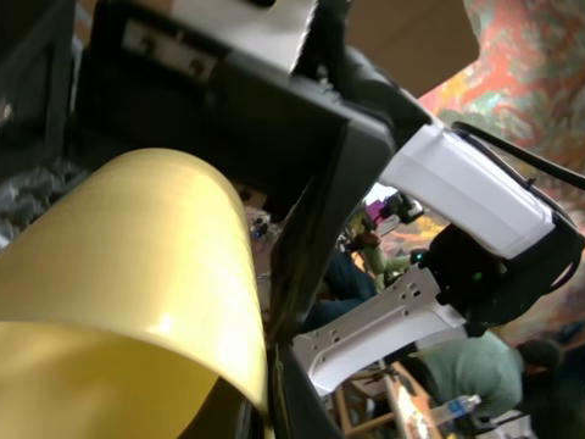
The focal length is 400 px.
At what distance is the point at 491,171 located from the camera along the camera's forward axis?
29.9 centimetres

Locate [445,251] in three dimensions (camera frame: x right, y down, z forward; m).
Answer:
(0.159, 0.034, 0.422)

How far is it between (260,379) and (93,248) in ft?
0.120

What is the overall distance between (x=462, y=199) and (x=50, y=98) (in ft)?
0.907

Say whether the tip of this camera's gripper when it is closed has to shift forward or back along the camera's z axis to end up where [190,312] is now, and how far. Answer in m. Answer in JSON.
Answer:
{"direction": "back", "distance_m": 0.033}

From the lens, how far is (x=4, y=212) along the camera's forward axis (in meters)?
0.385

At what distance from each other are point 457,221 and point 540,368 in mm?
3290

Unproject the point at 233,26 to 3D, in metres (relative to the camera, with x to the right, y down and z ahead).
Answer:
(-0.020, -0.066, 0.134)

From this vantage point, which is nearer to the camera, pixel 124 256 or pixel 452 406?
pixel 124 256

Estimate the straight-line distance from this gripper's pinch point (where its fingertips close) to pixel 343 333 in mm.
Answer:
376

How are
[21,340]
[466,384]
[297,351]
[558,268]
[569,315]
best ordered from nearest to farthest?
[21,340]
[558,268]
[297,351]
[466,384]
[569,315]

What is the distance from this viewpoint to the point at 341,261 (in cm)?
185.1

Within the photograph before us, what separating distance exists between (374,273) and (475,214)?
1.712 m

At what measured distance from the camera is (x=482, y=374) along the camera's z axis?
6.850 ft

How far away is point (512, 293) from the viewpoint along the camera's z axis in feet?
1.192

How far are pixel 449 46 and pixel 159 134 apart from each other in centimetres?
83.9

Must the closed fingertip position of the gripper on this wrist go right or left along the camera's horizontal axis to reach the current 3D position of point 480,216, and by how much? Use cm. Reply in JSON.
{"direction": "right", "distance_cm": 15.5}

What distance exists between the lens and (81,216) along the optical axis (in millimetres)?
74

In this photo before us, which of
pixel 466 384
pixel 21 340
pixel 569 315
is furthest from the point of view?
pixel 569 315

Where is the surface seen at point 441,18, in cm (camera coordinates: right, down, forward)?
(29.3, -39.5, 79.3)

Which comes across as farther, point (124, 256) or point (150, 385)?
point (150, 385)

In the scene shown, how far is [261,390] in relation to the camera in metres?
0.068

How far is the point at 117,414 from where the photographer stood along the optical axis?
98 mm

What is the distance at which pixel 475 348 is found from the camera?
219.8cm

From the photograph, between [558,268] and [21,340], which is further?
[558,268]

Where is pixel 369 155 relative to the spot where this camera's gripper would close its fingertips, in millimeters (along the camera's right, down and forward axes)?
(32, -55, 34)

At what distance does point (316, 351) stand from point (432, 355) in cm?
193.1
